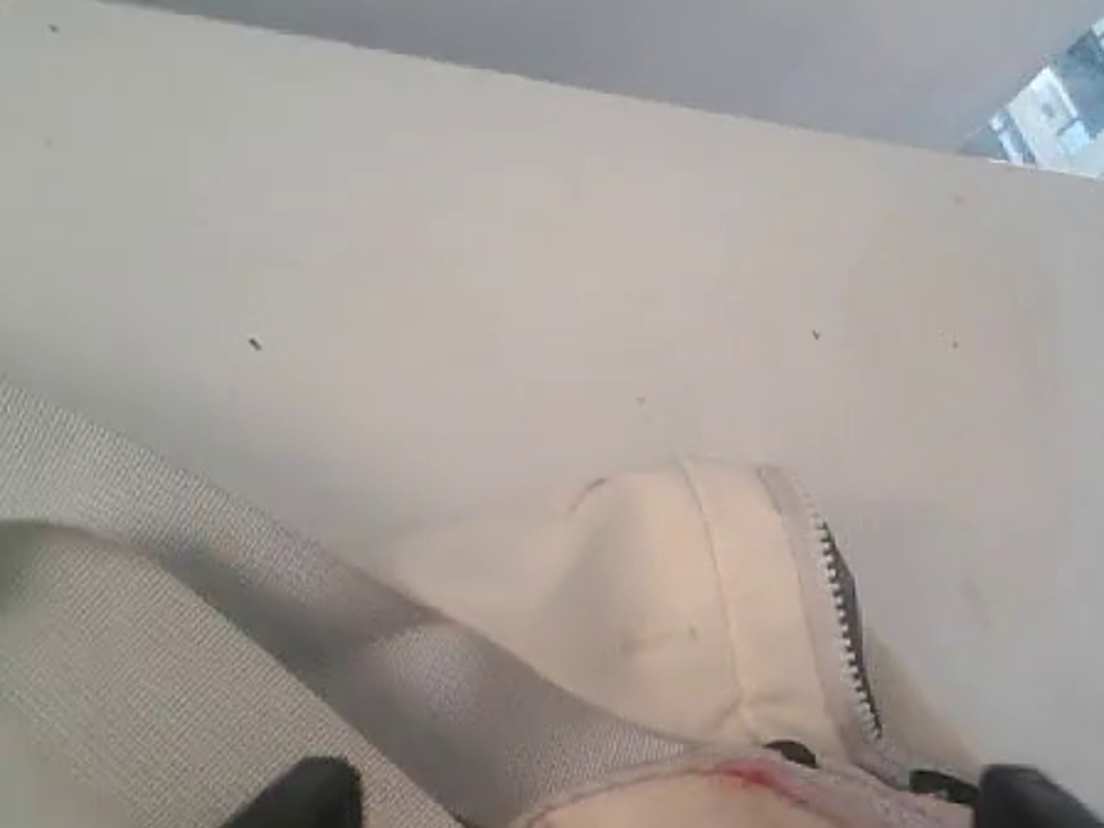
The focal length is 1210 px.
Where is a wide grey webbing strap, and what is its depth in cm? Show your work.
Location: (173, 641)
Edge pixels: (126, 816), (285, 529)
Apparent size = sqrt((285 - 126)^2 + (816 - 529)^2) = 328 px
Physical size ≈ 7.1 cm
Distance = focal length * physical size / apparent size = 1210 * 7.1 / 328 = 26.2 cm
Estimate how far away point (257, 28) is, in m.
0.404
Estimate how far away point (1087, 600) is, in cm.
47.1
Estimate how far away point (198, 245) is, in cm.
32.3
